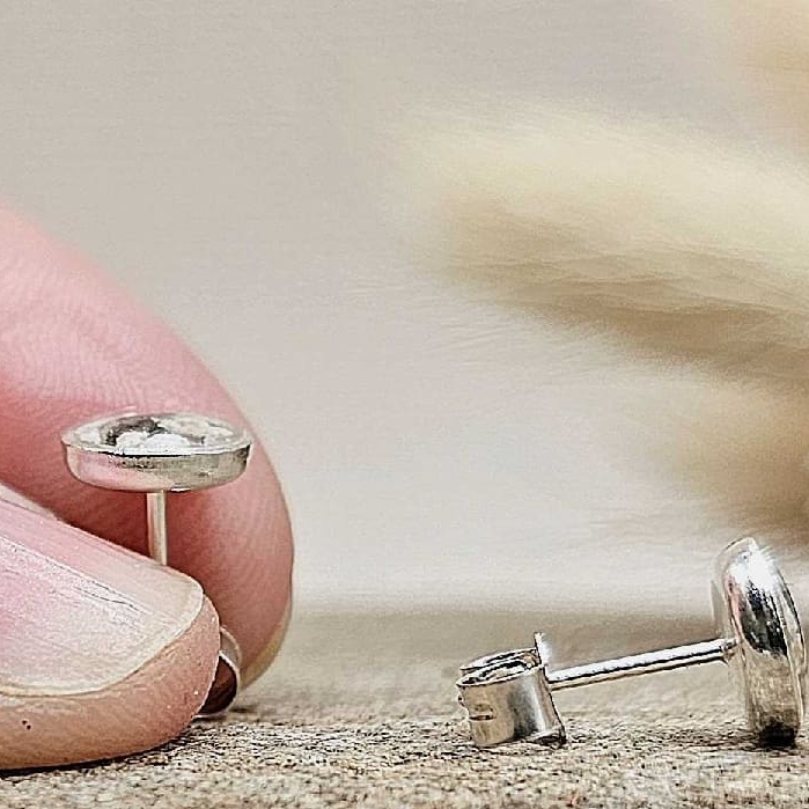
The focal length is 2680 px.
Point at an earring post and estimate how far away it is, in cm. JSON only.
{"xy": [639, 664], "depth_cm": 11.2}
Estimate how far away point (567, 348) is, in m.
0.145
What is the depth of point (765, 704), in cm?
10.7
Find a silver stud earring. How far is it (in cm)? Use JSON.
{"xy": [737, 645], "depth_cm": 10.6}
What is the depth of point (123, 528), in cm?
12.3
